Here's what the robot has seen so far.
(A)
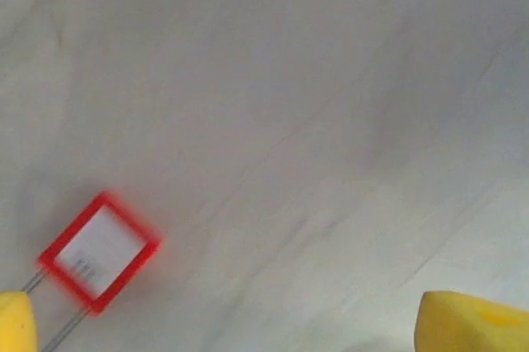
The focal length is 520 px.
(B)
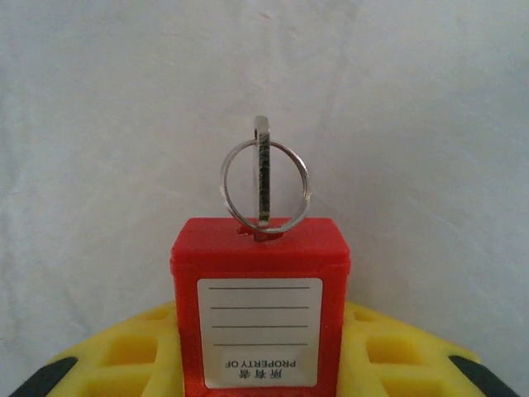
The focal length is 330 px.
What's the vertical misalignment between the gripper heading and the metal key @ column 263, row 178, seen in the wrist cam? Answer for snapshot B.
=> 48 mm up.
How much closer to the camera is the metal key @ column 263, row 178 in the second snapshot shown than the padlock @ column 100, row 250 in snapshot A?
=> 172 mm.
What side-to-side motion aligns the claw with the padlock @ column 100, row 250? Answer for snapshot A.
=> 56 mm left.
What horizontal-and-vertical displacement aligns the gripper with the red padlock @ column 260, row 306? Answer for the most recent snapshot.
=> 1 mm left / 23 mm up.
